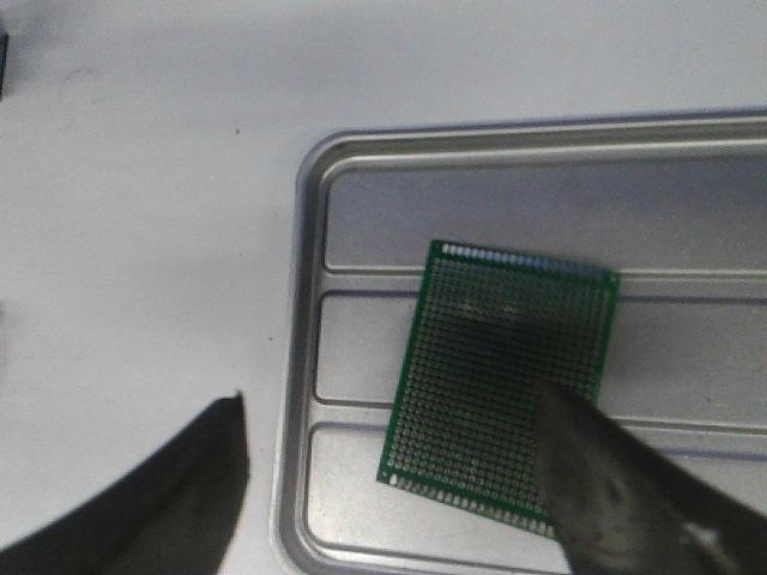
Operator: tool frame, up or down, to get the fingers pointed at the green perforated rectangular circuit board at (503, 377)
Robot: Shift down.
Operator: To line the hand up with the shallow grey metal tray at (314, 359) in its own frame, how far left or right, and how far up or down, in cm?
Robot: Move 2.6 centimetres to the left and 2.9 centimetres down.
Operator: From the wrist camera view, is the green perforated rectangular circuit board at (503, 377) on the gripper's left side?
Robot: nope
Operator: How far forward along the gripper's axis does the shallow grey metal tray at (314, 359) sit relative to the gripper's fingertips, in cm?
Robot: I'd say 8.3 centimetres.
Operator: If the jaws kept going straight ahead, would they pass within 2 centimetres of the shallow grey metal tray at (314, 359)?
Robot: nope
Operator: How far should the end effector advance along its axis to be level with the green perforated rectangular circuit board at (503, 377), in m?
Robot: About 0.068 metres, forward only.
